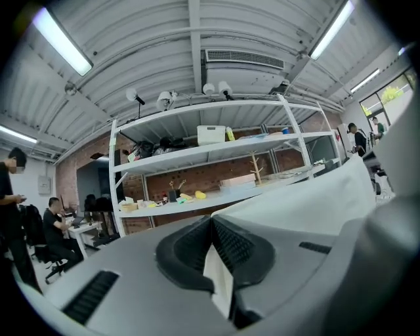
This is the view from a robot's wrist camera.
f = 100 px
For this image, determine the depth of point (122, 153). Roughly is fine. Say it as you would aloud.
one hundred thirty-five centimetres
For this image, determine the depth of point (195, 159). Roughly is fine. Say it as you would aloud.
one hundred three centimetres
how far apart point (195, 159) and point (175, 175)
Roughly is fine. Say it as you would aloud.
forty-nine centimetres
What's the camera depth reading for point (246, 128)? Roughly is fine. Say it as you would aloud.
one hundred forty-three centimetres
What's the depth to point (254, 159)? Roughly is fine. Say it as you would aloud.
eighty-eight centimetres
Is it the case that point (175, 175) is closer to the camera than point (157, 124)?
no
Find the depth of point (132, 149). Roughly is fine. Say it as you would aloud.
eighty-five centimetres
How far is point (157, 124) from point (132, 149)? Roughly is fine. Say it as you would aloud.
thirty-seven centimetres
